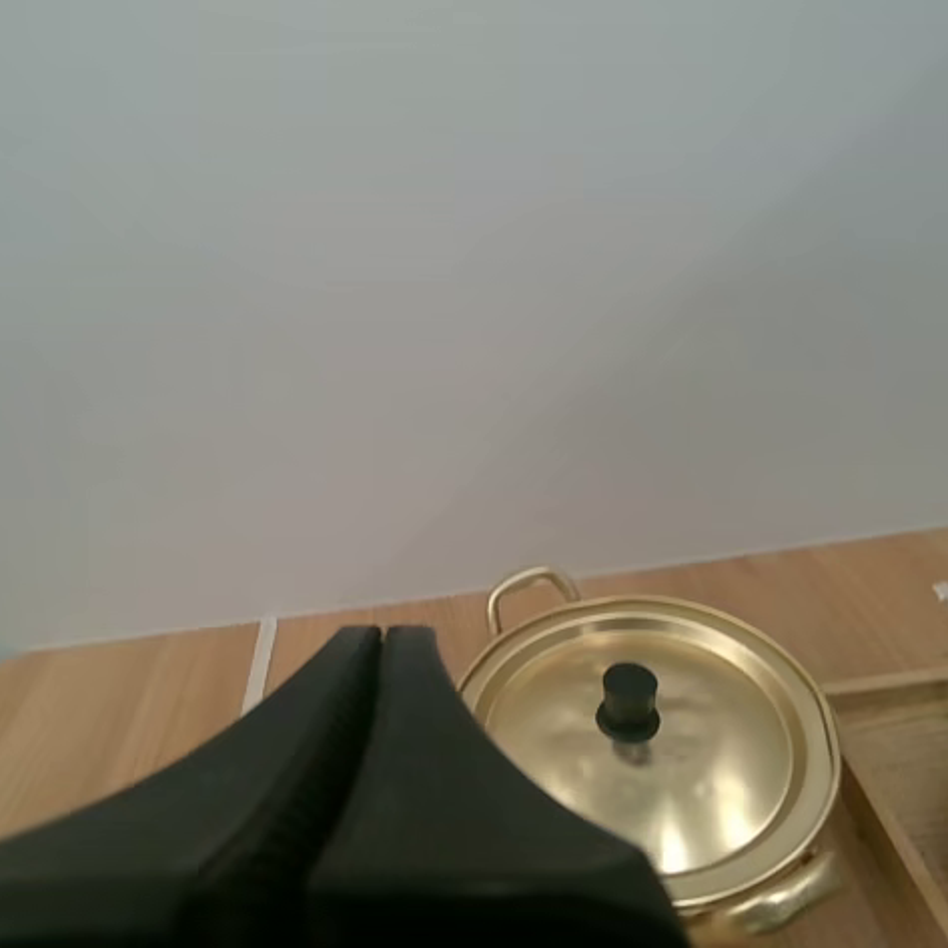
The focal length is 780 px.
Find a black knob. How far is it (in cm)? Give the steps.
Location: (626, 716)
Edge pixels: (627, 664), (627, 740)
Size in the image = 740 - 664 = 76 px
Actual size ≈ 3.0 cm
Depth = focal length * actual size / size in the image = 780 * 3.0 / 76 = 30.8 cm
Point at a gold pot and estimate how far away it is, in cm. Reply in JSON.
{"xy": [698, 748], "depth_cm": 31.1}
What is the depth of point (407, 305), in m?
0.443
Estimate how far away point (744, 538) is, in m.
0.543
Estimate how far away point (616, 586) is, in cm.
50.3
